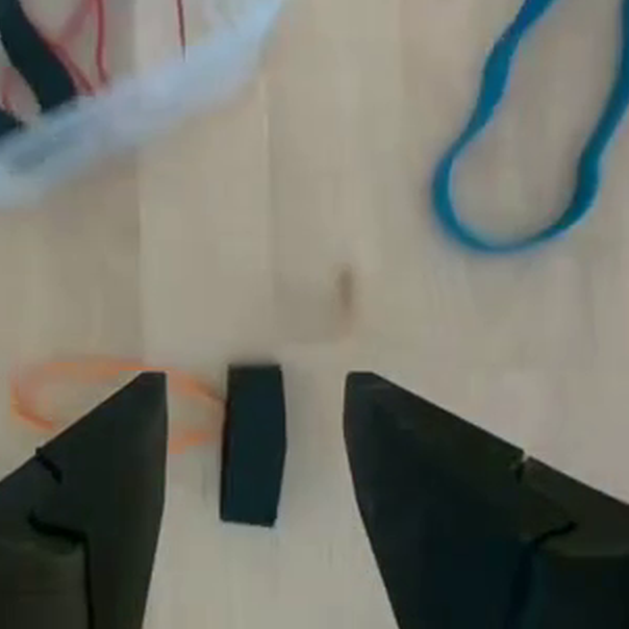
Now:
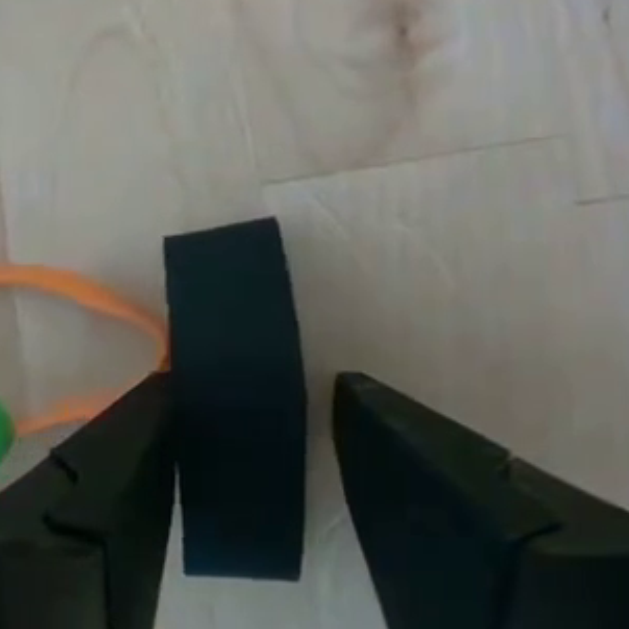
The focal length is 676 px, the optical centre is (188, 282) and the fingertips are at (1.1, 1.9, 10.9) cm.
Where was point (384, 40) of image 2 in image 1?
[334, 288]
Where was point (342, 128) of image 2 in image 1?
[317, 324]
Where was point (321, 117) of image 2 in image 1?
[308, 318]
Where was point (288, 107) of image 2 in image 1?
[293, 312]
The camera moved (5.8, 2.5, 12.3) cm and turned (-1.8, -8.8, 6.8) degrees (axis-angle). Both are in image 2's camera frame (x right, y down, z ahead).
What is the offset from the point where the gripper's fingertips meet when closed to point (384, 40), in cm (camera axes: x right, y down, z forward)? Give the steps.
In image 1: (334, 288)
Lens distortion: small
Without the rotation = (334, 288) rotated by (1.8, 8.8, -6.8) degrees = (446, 242)
Parallax in y = 242 - 40 = 202 px
Pixels from centre = 242 - 282 = -40 px
Depth = (focal length × move down - pixels from centre × move ahead) / parallax = (676 × 2.5 - (-40) × 12.3) / 202 = (1690 - (-492)) / 202 = 2182 / 202 = 10.8 cm
Right of the camera = (x - centre x) × depth / focal length = (384 - 188) × 10.8 / 676 = 3.1 cm
Down from the camera = (y - centre y) × depth / focal length = (40 - 282) × 10.8 / 676 = -3.9 cm
Offset = (right, down, depth) - fingertips = (3.1, -3.9, 10.8) - (1.1, 1.9, 10.9) = (2.0, -5.8, -0.1) cm
Between the fingers? no
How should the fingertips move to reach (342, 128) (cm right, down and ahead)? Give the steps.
In image 1: (317, 324)
Lens distortion: small
Without the rotation = (317, 324) rotated by (1.8, 8.8, -6.8) degrees = (431, 282)
Parallax in y = 282 - 128 = 154 px
Pixels from centre = 282 - 282 = 0 px
Depth = (focal length × move down - pixels from centre × move ahead) / parallax = (676 × 2.5 - 0 × 12.3) / 154 = (1690 - 0) / 154 = 1690 / 154 = 11.0 cm
Right of the camera = (x - centre x) × depth / focal length = (342 - 188) × 11.0 / 676 = 2.5 cm
Down from the camera = (y - centre y) × depth / focal length = (128 - 282) × 11.0 / 676 = -2.5 cm
Offset = (right, down, depth) - fingertips = (2.5, -2.5, 11.0) - (1.1, 1.9, 10.9) = (1.4, -4.4, 0.1) cm
Between the fingers? no
